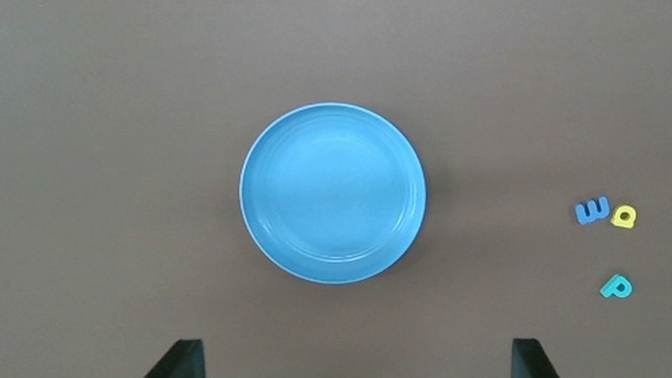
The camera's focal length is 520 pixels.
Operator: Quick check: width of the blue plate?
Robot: 19.9 cm
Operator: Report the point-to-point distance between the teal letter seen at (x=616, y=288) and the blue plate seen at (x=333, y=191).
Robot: 34.5 cm
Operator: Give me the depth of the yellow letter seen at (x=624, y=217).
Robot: 59.3 cm
